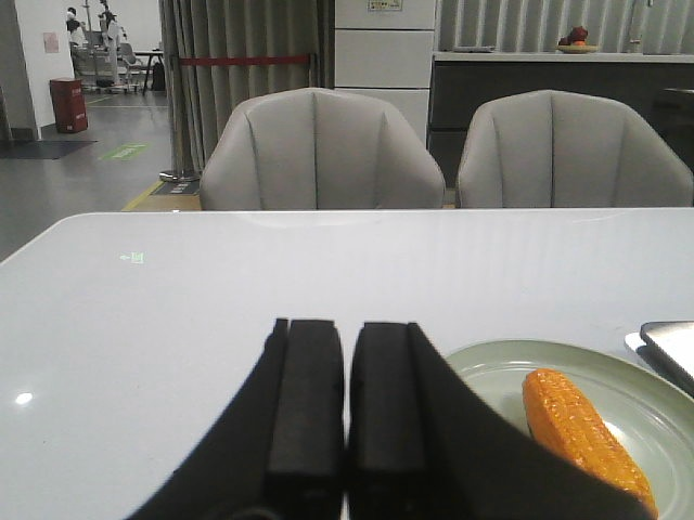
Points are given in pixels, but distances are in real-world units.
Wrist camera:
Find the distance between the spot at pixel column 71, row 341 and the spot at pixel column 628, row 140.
About 1.105 meters, straight-line.
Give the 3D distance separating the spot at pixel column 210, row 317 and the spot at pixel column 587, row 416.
Looks like 0.354 meters.
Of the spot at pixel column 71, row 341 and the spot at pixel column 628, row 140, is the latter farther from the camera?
yes
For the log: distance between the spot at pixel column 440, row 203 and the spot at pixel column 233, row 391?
Around 0.727 meters.
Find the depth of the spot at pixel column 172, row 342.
0.495 meters, roughly.
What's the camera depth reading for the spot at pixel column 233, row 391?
Its depth is about 0.427 meters.
